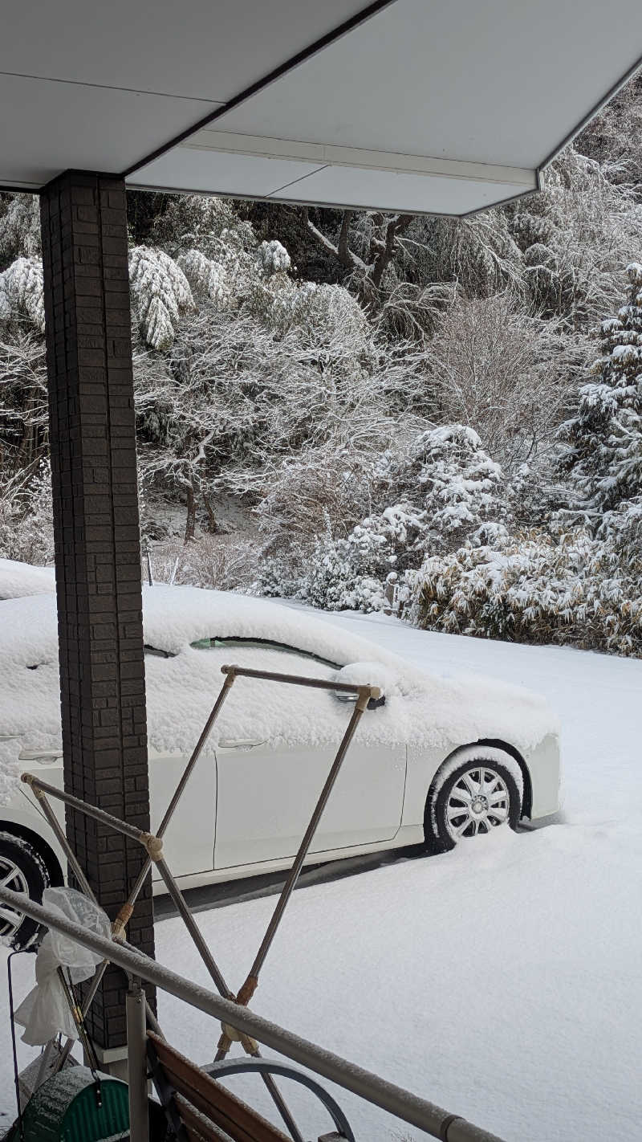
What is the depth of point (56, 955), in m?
2.367
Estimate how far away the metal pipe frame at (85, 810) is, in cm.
307.6
